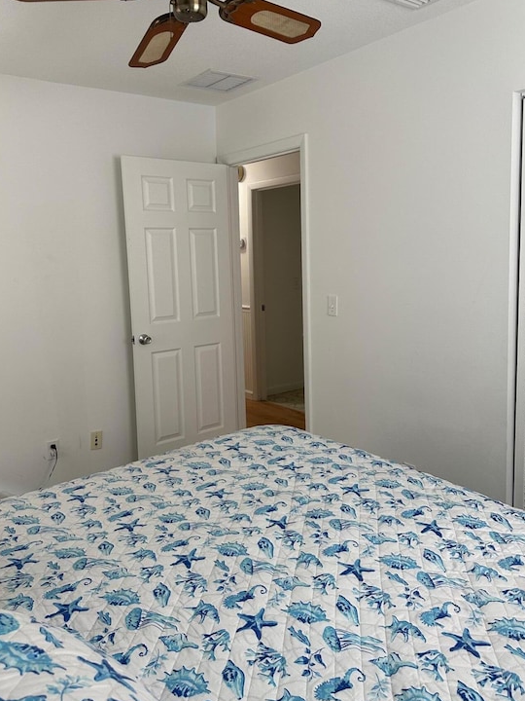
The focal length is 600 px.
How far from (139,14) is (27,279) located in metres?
1.60

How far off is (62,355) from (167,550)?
7.28ft

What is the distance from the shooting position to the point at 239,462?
7.48 ft

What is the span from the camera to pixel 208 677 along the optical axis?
1161mm

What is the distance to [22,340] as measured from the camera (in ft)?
11.2

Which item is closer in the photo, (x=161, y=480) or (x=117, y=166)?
(x=161, y=480)

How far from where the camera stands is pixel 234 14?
173 cm

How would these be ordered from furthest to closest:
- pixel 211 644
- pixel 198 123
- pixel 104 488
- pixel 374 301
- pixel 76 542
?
pixel 198 123 > pixel 374 301 > pixel 104 488 > pixel 76 542 > pixel 211 644

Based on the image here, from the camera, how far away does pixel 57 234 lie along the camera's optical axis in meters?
3.48

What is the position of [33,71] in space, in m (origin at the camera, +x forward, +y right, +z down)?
(3.16, -1.24, -1.51)

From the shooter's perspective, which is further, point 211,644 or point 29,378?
point 29,378

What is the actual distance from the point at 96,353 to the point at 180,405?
2.15 ft

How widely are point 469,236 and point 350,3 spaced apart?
1113mm

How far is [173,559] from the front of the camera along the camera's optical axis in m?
1.57

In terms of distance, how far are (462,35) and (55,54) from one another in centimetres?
193

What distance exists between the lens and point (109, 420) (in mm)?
3795

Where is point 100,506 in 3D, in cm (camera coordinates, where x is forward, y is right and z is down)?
(192, -52, 50)

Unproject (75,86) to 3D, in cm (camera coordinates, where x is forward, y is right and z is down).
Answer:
(345, -110, -156)

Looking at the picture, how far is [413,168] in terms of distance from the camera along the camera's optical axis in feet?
9.43

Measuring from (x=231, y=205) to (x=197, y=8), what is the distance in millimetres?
2525

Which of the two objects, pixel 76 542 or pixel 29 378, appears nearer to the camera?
pixel 76 542

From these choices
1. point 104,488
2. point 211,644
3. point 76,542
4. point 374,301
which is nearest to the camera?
point 211,644

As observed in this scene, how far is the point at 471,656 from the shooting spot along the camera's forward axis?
3.91ft
